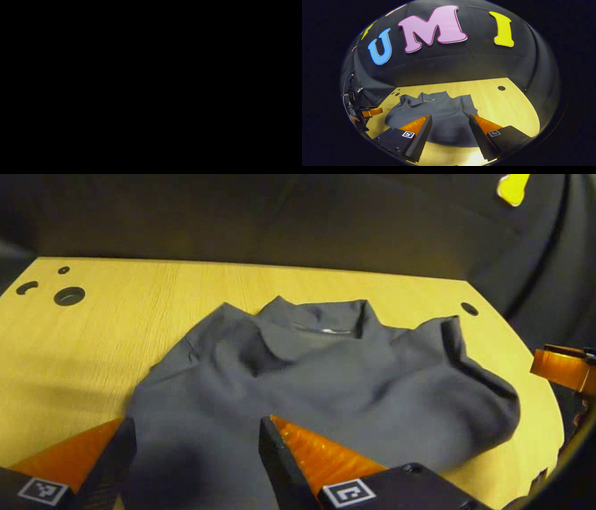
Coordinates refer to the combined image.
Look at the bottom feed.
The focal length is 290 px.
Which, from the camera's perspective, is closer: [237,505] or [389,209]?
[237,505]

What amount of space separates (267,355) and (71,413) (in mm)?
245

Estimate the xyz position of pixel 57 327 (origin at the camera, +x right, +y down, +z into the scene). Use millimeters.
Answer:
(-319, -11, 285)

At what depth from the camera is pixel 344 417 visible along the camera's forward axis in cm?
32.8

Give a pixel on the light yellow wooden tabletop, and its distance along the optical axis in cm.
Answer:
(31, 371), 22.8 cm

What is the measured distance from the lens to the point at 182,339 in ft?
1.085

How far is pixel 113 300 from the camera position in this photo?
35.2 cm

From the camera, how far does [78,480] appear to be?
7.2 centimetres

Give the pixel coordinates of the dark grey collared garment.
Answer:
(316, 388)

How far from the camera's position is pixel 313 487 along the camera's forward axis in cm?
9.8

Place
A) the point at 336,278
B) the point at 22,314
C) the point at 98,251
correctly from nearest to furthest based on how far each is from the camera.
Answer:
the point at 22,314
the point at 98,251
the point at 336,278

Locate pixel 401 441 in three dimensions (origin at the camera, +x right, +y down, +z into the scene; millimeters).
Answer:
(132, 134, 307)

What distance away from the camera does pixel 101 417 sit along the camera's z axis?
0.772 feet

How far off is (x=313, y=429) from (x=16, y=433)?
32.1cm

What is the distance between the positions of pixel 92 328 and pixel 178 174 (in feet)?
0.876

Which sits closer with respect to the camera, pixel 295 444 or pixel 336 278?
pixel 295 444

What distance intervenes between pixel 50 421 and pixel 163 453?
129 mm

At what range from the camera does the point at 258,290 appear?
462 millimetres

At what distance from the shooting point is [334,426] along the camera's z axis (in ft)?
1.037
